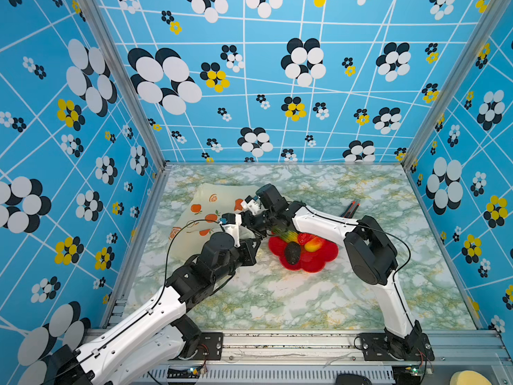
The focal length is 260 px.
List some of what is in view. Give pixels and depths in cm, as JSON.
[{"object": "aluminium front rail", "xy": [224, 351], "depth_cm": 75.7}]
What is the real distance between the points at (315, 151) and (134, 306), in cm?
94.5
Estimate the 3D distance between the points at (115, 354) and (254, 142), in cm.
91.9
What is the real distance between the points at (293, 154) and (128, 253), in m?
0.820
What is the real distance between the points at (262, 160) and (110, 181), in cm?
65.1
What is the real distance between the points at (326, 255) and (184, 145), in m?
0.787
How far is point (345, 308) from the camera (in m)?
0.822
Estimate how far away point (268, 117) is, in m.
1.085
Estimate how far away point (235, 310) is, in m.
0.824
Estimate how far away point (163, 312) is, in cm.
49.6
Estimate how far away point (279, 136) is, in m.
1.166
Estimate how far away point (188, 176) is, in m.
1.187
